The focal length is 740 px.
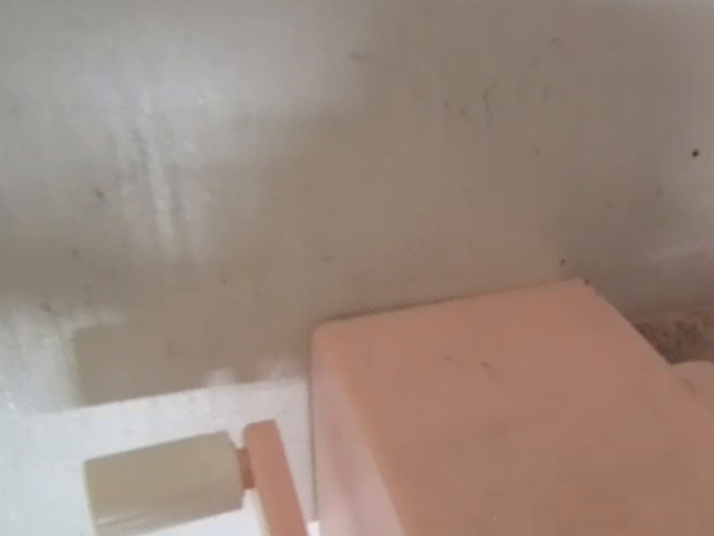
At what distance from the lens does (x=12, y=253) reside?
107mm

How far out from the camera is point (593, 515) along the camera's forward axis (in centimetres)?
8.5

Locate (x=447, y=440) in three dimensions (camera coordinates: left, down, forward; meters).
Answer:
(-0.012, 0.021, 0.097)

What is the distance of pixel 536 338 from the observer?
0.115 m

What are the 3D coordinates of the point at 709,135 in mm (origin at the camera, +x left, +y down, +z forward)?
(-63, -22, 128)

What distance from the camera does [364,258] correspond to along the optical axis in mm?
121

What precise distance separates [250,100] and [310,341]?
3.8cm

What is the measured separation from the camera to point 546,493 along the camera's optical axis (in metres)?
0.088

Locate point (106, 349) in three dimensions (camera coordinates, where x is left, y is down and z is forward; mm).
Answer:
(35, 12, 117)

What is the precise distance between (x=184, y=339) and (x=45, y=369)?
0.060 feet

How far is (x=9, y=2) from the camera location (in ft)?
0.309

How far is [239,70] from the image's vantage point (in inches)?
4.07

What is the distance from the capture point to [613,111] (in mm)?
120

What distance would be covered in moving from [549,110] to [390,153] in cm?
2.6

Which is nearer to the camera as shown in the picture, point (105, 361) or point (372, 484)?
point (372, 484)

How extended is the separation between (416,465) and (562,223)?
5.5cm

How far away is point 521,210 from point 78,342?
0.069 meters

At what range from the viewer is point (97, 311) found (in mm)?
114
